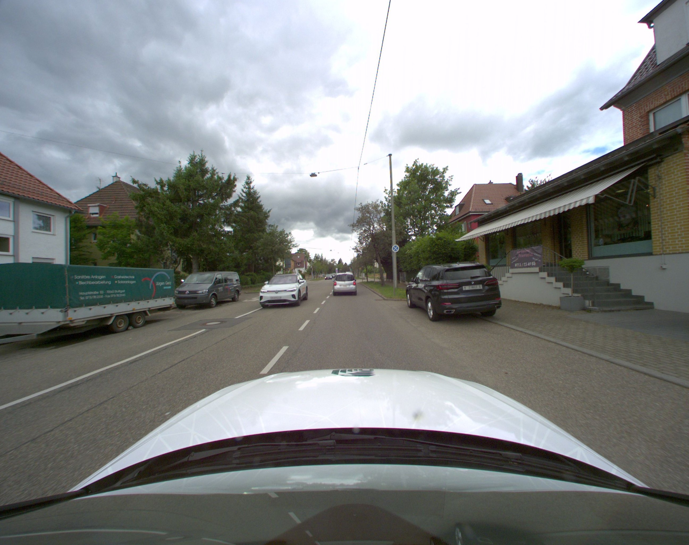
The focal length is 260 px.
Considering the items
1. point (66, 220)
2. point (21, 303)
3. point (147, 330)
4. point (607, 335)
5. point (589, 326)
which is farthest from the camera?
point (66, 220)

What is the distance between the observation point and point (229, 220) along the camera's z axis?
25.5 meters

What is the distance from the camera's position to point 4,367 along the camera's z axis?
524 centimetres

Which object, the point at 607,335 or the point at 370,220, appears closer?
the point at 607,335

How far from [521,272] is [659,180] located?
4508mm

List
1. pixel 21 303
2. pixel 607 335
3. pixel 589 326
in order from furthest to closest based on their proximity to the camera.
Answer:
pixel 21 303
pixel 589 326
pixel 607 335

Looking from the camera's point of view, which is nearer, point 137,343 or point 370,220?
point 137,343

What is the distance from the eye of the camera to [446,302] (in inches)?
287

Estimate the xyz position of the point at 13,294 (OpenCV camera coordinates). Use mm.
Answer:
(-8384, 571, 6441)

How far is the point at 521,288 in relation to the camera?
34.7ft

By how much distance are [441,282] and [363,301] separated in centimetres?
722

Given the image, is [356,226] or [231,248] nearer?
[356,226]

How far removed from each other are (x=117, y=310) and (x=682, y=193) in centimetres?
1598

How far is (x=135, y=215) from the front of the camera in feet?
74.5

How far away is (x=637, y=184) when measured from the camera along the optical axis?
7180 mm

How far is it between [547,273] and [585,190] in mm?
2863

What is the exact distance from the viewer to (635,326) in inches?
223

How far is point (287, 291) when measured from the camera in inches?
485

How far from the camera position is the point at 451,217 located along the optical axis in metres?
29.4

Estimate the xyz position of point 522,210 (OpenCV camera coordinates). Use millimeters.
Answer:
(8217, -2833, 12222)

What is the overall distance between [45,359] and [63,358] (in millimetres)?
385

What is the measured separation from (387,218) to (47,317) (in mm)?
26451

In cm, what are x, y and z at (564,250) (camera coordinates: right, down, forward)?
(890, -82, 1065)
